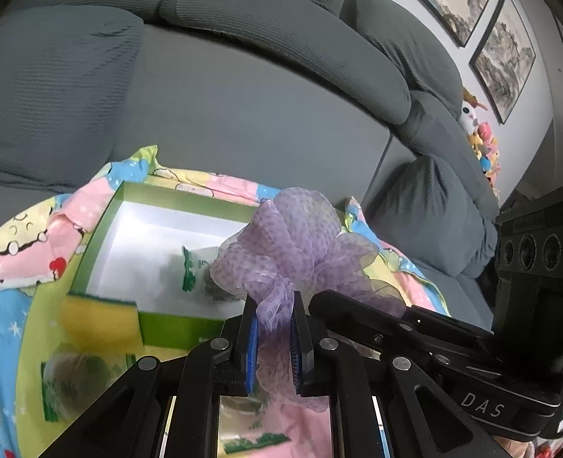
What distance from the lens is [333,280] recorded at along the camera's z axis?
124mm

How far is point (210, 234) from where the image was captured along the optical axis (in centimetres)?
36.6

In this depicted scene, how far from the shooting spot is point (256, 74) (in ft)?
1.494

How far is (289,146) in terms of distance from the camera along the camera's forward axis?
0.563m

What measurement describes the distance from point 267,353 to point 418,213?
0.643 metres

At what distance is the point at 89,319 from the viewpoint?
116 mm

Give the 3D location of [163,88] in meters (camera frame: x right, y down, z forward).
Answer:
(-0.250, -0.305, 0.400)

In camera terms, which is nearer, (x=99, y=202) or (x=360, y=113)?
(x=99, y=202)

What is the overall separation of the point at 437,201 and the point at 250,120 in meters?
0.544

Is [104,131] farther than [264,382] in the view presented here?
Yes

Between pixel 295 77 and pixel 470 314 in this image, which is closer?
pixel 295 77

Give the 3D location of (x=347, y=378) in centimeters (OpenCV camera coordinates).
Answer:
(2.1, 4.5, 6.0)

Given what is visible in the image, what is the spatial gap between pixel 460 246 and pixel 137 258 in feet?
3.393

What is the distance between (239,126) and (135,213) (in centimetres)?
31.3

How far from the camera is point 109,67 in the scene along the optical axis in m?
0.235

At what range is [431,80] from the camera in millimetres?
570

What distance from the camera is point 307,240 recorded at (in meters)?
0.120
